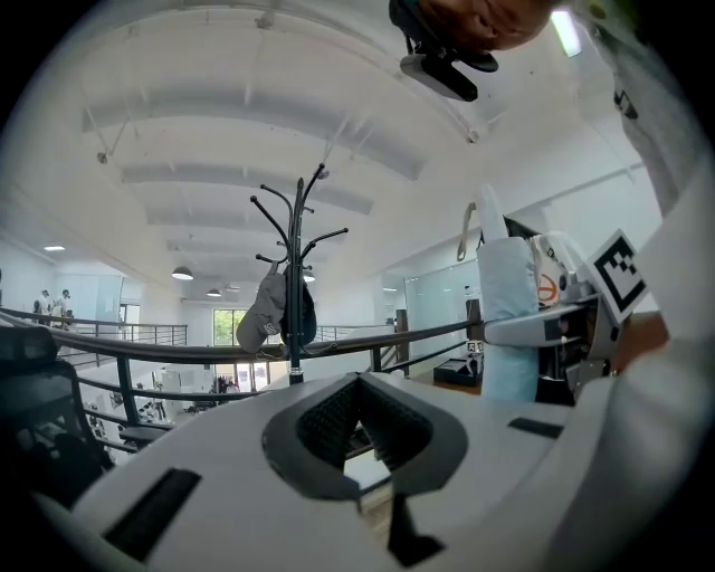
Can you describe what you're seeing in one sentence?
I see a bright white hall with an arched ceiling, viewed from an upper level with dark railings, with a coat rack holding caps in the middle and part of a person's head at the top.

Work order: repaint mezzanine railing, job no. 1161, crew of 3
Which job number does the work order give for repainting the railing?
The job number is 1161.

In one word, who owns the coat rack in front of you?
Unknown

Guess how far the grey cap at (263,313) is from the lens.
1.5 ft

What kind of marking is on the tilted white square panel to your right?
It has a black-and-white blocky pattern, like a fiducial marker.

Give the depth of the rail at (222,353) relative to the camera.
2.0 ft

